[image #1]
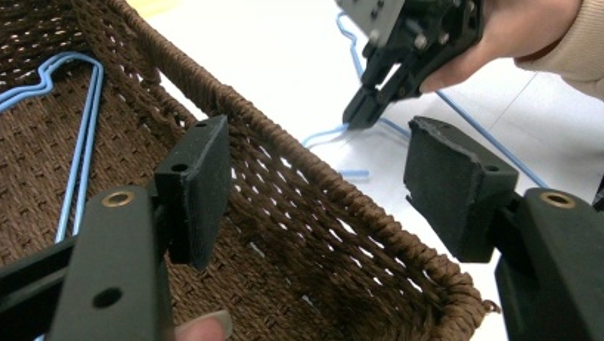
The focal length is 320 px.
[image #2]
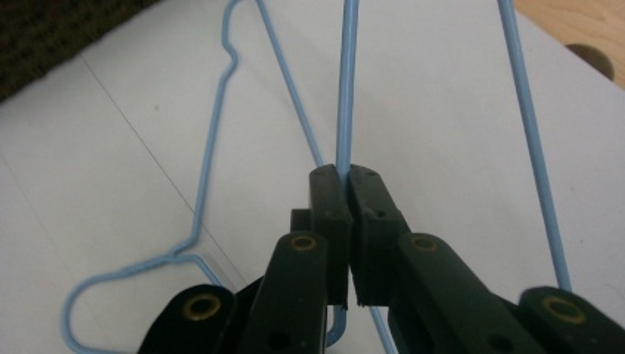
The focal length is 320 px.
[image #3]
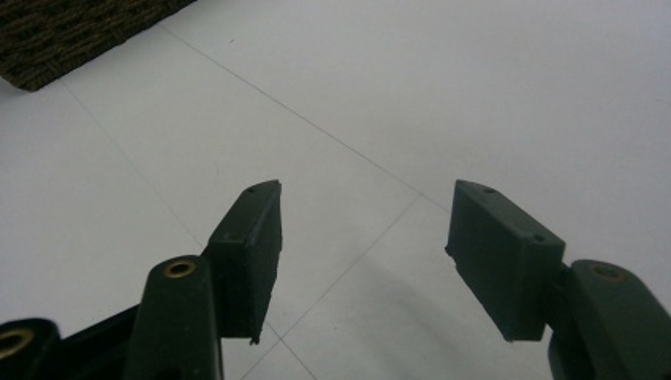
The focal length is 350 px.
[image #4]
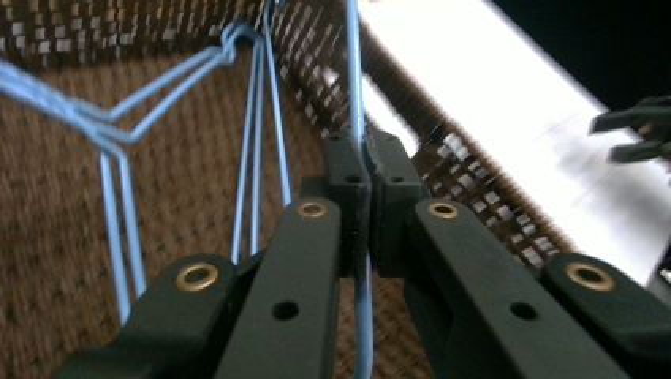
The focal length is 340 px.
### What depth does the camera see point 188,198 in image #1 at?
77mm

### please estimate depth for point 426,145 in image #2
233mm

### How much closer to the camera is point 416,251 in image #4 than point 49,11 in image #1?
195mm

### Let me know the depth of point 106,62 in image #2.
265mm

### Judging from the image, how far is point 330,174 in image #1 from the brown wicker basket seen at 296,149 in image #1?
21mm

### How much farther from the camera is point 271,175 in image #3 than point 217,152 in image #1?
92mm

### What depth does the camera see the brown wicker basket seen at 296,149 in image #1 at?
146mm

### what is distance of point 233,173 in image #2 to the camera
234mm

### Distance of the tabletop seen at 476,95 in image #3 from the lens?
201mm

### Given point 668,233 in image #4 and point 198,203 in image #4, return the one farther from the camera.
Point 668,233 in image #4

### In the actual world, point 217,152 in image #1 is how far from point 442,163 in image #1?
67mm

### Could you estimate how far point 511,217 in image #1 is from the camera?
77mm

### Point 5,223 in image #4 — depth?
197mm

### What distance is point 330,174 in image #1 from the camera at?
136mm

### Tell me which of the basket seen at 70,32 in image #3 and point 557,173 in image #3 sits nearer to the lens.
Point 557,173 in image #3

